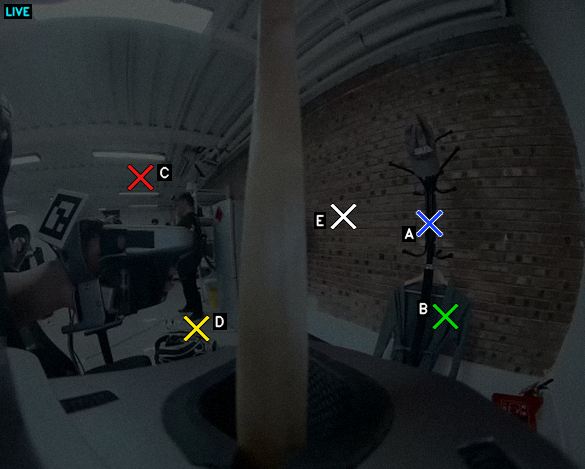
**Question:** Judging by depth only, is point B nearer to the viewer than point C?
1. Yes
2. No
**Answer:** 1

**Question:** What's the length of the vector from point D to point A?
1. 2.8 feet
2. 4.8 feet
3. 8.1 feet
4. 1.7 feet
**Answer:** 3

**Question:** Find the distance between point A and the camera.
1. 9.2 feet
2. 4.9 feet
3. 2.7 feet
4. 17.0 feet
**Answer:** 3

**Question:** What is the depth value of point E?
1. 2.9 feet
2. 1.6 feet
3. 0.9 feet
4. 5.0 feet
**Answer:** 4

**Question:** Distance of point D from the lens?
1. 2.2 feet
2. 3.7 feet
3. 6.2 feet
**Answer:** 3

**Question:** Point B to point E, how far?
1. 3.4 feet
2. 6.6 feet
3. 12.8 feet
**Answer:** 1

